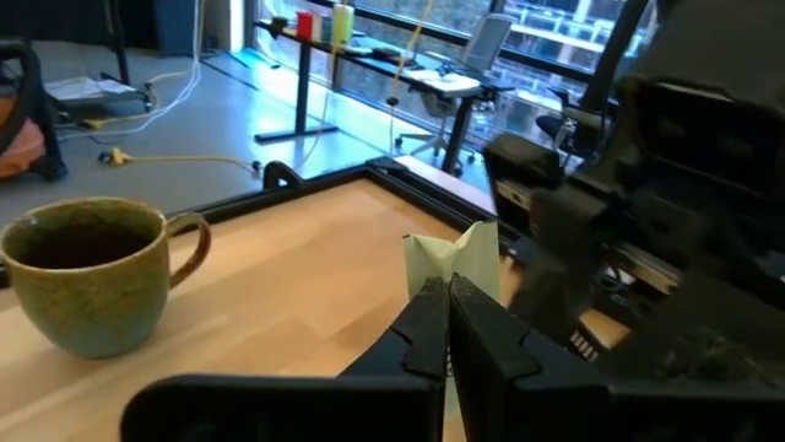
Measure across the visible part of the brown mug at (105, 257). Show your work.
Actual span ~ 13.6 cm
Edges: (98, 196), (118, 355)
Span in the image = sqrt((118 - 98)**2 + (355 - 196)**2) = 160 px
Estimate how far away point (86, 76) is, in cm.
315.8
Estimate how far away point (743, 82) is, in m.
0.10
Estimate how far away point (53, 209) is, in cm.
31.7
